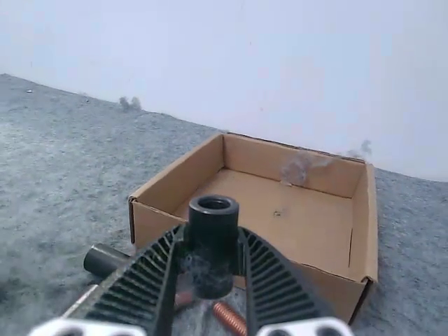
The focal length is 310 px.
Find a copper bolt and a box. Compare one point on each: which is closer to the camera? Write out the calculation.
Copper bolt: at (226, 315), depth ≈ 18.6 cm
Box: at (306, 201), depth ≈ 32.6 cm
Comparison: 18.6 < 32.6
Answer: copper bolt
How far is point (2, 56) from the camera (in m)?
0.668
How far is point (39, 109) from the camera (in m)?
0.497
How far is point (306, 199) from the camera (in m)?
0.329
